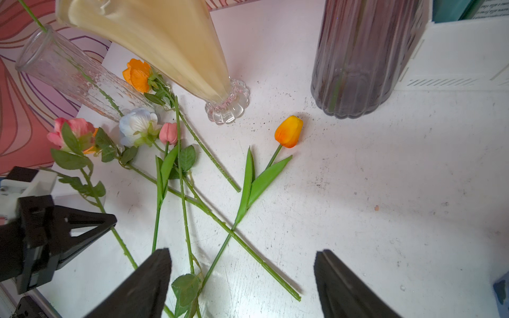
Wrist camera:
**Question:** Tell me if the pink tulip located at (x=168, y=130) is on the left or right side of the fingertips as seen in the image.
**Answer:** left

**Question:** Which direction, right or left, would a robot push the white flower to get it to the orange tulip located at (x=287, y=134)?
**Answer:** right

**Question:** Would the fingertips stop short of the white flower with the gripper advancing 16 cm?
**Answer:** yes

